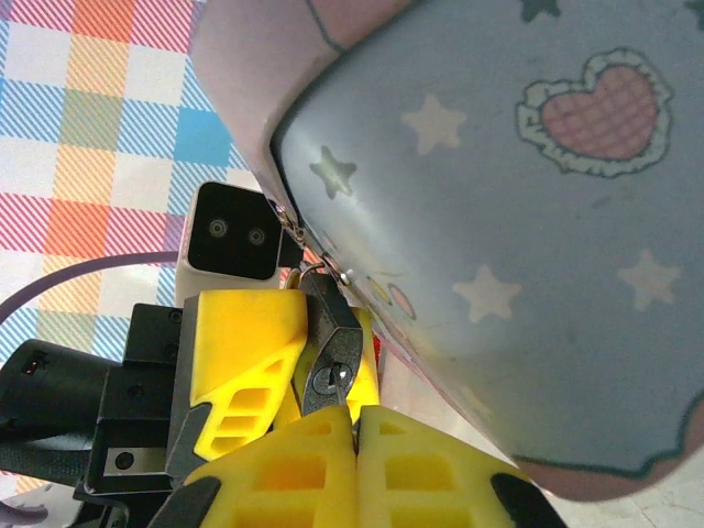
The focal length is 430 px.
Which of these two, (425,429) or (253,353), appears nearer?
(425,429)

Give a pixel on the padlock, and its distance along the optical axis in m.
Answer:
[331,350], 0.109 m

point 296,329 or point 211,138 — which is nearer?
point 296,329

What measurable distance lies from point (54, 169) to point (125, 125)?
129 mm

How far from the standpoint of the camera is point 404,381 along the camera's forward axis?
1.495 ft

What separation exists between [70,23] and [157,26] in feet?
0.425

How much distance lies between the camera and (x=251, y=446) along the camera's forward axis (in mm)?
73

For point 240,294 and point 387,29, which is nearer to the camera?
point 387,29

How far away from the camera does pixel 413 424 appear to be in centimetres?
8.0

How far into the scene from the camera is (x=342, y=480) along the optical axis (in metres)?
0.063

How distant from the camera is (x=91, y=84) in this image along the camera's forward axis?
0.677 meters

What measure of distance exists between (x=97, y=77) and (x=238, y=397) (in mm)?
746

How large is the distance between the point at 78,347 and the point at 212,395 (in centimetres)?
69.4

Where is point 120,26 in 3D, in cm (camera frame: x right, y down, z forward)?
(-36.0, -38.0, 68.1)

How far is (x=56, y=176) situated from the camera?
67.2cm

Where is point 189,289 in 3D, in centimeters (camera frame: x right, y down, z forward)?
(-7.1, 1.1, 19.5)

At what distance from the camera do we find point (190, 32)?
697mm

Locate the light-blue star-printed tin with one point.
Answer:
[495, 219]

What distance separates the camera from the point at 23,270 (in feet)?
2.189
